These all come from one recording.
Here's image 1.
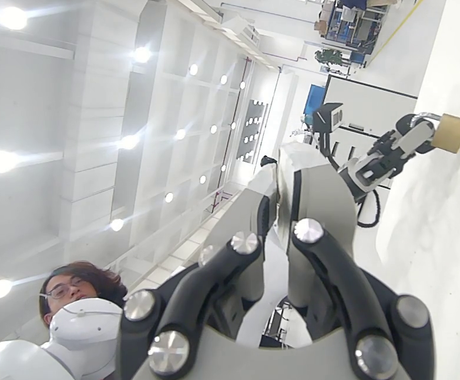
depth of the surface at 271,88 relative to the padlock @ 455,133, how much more Around 214.8 inches, I think.
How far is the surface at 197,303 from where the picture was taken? Close to 2.9 inches.
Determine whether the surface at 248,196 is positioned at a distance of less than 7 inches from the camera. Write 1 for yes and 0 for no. 1
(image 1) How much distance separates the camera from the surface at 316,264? Close to 3.1 inches.
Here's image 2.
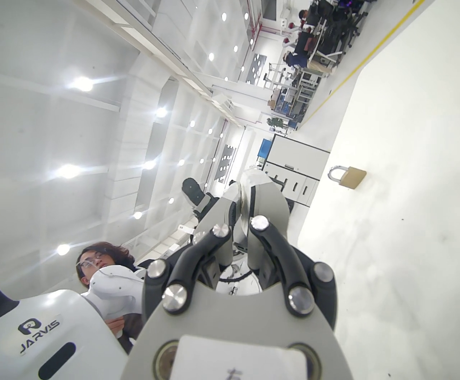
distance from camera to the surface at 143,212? That's 218.7 inches.
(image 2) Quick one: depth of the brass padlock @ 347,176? About 14.0 inches.
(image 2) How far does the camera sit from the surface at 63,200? 123.2 inches, roughly.
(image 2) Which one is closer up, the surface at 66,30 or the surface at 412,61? Looks like the surface at 412,61.
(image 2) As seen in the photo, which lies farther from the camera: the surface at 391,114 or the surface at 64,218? The surface at 64,218 is more distant.
